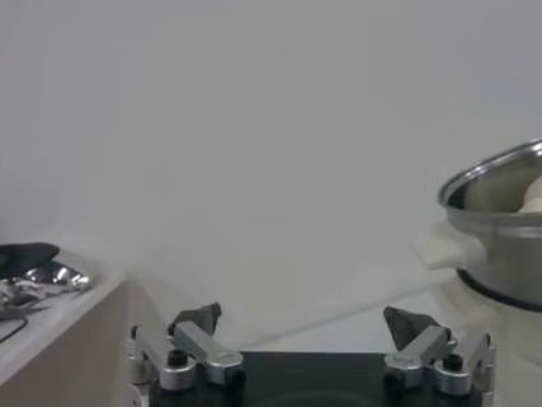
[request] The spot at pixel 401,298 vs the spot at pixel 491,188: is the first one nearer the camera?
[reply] no
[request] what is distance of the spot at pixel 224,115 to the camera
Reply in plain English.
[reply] From the look of it, the spot at pixel 224,115 is 667 millimetres from the camera.
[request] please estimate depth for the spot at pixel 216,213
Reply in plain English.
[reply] The distance between the camera and the spot at pixel 216,213 comes out to 698 millimetres.
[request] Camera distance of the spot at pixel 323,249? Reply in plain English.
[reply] In this image, the depth of the spot at pixel 323,249 is roughly 692 millimetres.
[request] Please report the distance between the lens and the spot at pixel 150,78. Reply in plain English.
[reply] In camera coordinates, the spot at pixel 150,78 has a depth of 669 millimetres.
